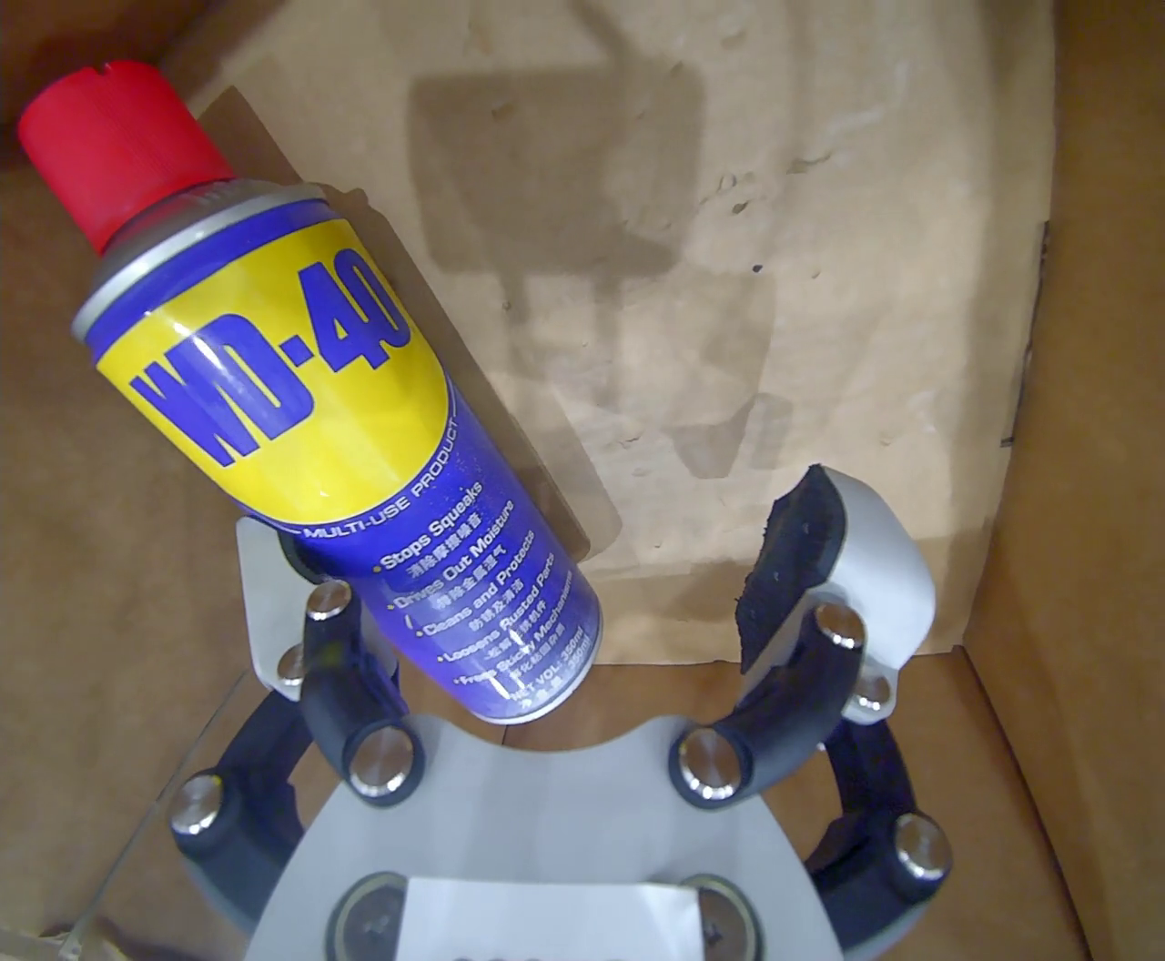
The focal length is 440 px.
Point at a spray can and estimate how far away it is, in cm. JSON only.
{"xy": [240, 315], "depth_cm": 7.6}
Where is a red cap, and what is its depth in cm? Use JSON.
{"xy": [111, 138], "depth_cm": 7.3}
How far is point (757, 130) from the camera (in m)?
0.09
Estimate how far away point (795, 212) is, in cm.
9.6
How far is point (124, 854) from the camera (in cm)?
8.6
